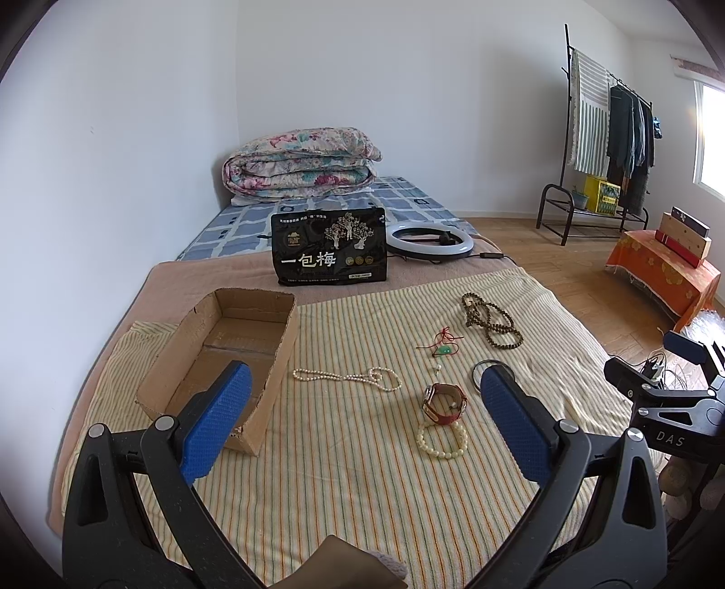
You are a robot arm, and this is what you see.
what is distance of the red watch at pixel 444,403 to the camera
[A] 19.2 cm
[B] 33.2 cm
B
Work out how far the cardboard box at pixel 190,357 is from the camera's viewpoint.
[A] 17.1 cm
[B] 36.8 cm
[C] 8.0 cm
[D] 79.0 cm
B
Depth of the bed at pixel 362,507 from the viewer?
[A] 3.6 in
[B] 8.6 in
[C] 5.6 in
B
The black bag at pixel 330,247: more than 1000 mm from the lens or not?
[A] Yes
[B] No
B
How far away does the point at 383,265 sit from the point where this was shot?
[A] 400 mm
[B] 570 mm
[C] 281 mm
B
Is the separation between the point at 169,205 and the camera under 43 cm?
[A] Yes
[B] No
B
